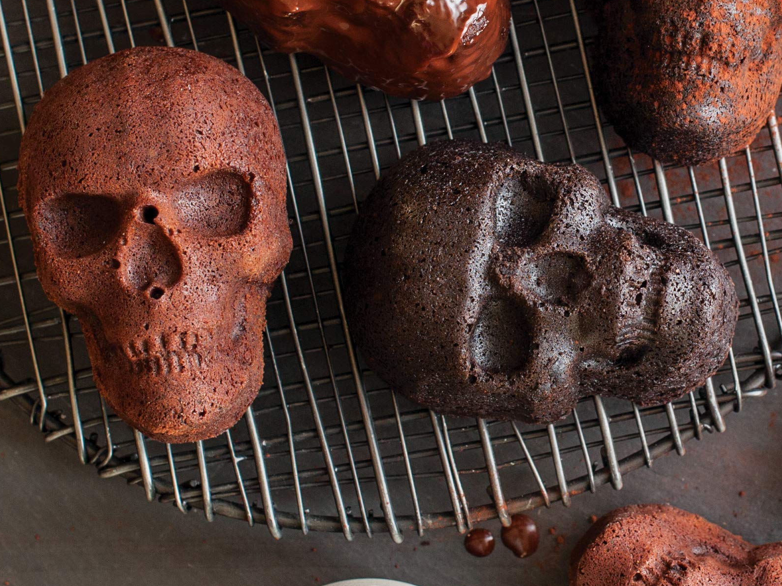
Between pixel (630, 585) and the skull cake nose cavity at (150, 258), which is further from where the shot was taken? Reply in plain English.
Pixel (630, 585) is further away.
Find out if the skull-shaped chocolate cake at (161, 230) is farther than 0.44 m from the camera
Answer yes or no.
no
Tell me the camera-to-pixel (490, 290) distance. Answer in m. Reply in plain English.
About 0.338 m.
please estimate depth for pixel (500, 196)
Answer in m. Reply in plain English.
It's about 0.346 m away.
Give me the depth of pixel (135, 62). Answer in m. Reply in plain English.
Around 0.335 m.
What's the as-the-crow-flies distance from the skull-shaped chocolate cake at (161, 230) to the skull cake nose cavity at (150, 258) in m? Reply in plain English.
Estimated: 0.008 m.
